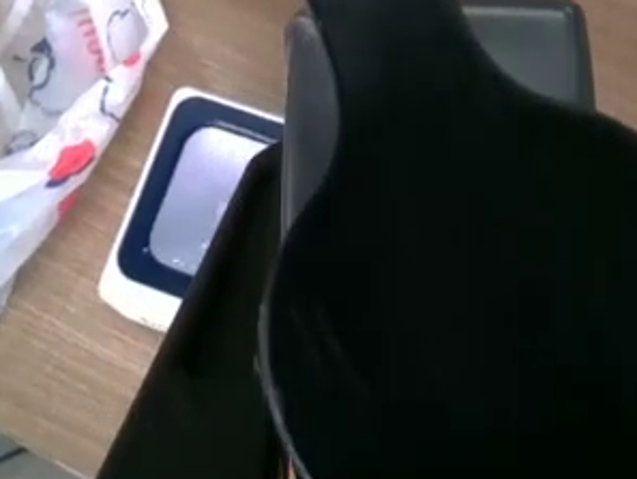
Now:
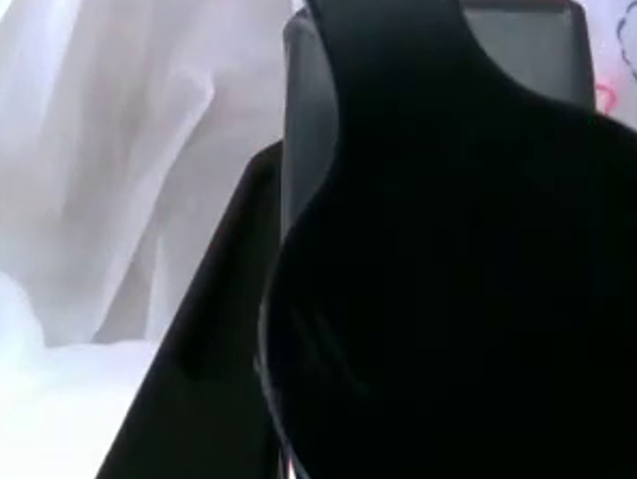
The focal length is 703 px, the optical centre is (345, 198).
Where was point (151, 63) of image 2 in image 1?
out of view
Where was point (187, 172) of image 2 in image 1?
out of view
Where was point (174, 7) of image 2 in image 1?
out of view
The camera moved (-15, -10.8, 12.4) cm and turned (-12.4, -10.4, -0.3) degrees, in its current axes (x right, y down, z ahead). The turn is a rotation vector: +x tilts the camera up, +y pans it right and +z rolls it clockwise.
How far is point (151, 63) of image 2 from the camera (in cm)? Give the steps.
Match in image 1: out of view, so can't triangulate
Estimated depth ≈ 29.5 cm
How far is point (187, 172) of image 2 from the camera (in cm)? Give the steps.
Match in image 1: out of view, so can't triangulate
Estimated depth ≈ 28.9 cm
